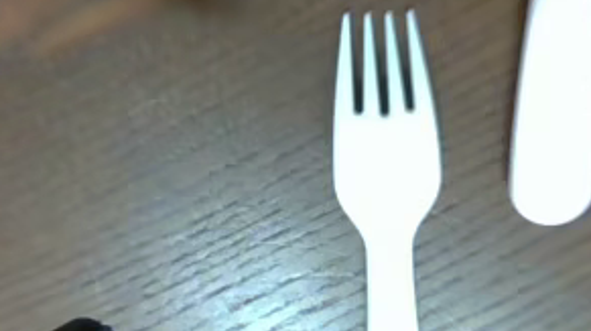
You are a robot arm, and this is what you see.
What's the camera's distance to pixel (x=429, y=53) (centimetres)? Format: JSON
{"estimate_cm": 15.8}

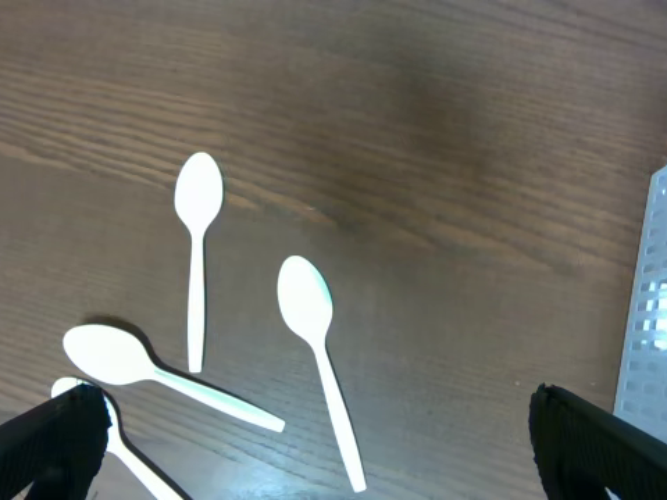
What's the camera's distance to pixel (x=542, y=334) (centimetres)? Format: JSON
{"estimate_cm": 32.6}

